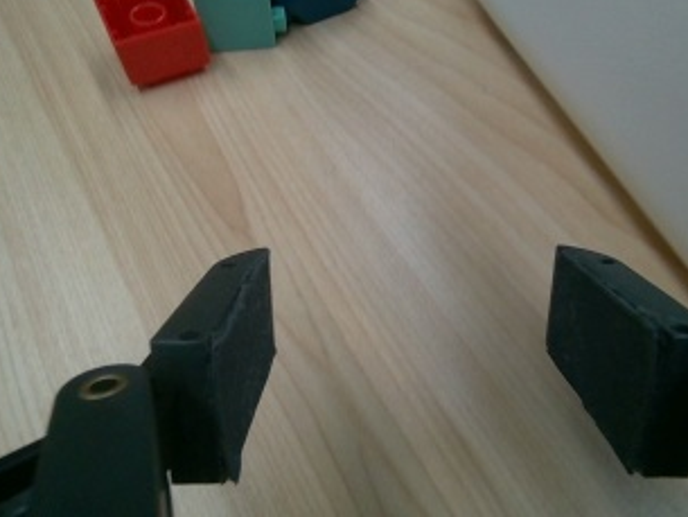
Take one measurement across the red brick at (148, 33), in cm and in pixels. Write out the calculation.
Real span ≈ 3.1 cm
Opposite edges: (114, 45), (198, 17)
Span in pixels = √((198 - 114)² + (45 - 17)²) = 89 px
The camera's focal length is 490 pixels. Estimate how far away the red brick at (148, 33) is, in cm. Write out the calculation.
Distance = focal length × real span / span in pixels = 490 × 3.1 / 89 = 17.1 cm
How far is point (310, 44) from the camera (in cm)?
20.8
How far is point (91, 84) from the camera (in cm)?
19.0
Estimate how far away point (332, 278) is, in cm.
15.0
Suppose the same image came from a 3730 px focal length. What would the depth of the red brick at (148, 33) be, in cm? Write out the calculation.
Distance = focal length × real span / span in pixels = 3730 × 3.1 / 89 = 129.9 cm
